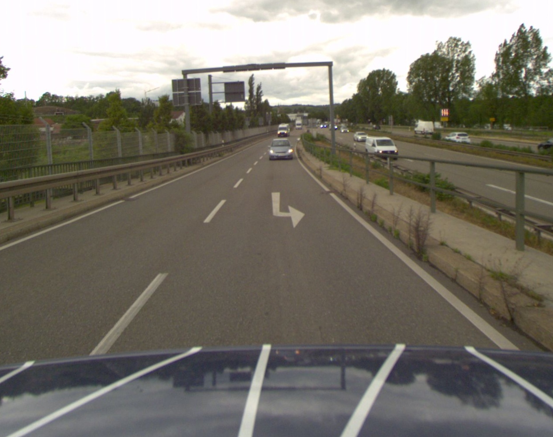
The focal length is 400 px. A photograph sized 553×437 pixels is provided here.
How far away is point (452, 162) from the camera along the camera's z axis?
32.2 m

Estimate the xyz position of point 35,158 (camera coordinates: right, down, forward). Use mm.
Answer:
(-7258, -1787, 11518)

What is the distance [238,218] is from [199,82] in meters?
23.2

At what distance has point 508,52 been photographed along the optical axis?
69105 mm

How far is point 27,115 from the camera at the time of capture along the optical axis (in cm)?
1112

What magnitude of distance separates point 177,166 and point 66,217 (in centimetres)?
1215

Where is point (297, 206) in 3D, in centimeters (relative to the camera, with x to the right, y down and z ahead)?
(49, -36, 1035)

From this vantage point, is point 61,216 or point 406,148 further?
point 406,148

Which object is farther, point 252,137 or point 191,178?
point 252,137

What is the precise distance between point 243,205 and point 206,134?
24607 millimetres

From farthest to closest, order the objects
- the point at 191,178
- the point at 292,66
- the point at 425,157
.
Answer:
the point at 425,157
the point at 292,66
the point at 191,178

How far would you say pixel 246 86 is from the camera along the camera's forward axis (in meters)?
44.7

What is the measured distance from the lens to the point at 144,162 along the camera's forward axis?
692 inches

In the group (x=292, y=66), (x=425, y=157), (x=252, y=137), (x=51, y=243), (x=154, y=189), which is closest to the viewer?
(x=51, y=243)

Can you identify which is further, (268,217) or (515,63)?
(515,63)

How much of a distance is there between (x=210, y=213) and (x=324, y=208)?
9.05 feet

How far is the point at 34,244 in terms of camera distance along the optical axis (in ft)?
23.5

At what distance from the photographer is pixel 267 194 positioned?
12.5 meters

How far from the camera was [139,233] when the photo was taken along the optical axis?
7.85 m

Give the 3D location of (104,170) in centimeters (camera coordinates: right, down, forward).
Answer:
(-610, -169, 1368)

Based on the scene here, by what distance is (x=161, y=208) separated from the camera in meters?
10.6

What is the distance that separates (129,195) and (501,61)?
280 ft

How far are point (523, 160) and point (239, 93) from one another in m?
29.3
